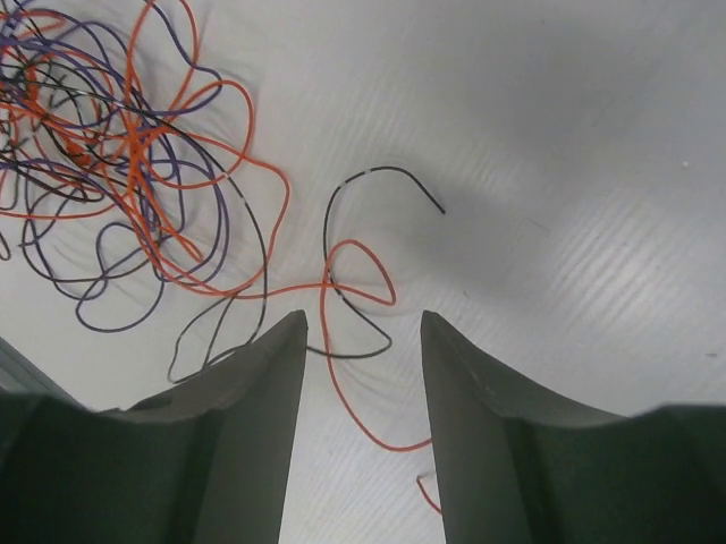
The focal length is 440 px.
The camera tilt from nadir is 24°.
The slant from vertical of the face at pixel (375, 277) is 90°.
